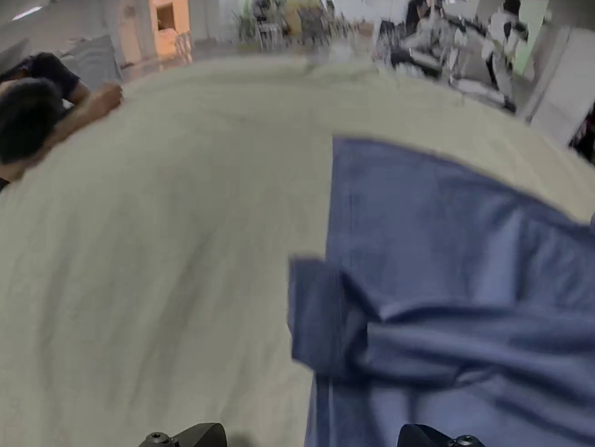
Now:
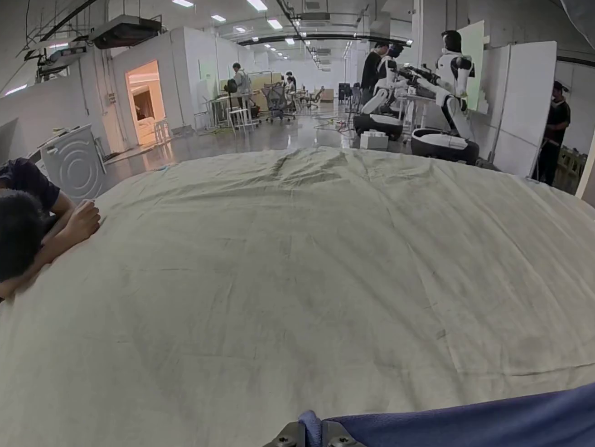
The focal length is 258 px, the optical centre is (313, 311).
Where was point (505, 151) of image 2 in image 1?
[542, 119]
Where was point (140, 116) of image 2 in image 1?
[161, 28]
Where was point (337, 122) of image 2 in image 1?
[373, 53]
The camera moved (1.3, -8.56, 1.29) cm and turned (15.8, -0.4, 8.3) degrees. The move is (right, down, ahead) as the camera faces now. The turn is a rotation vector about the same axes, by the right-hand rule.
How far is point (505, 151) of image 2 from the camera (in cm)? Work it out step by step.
Same point in image 1: (542, 119)
Lens distortion: too large to triangulate
Estimated depth ≈ 210.0 cm
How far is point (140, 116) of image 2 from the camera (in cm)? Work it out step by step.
Same point in image 1: (161, 28)
Lens distortion: too large to triangulate
Estimated depth ≈ 433.9 cm
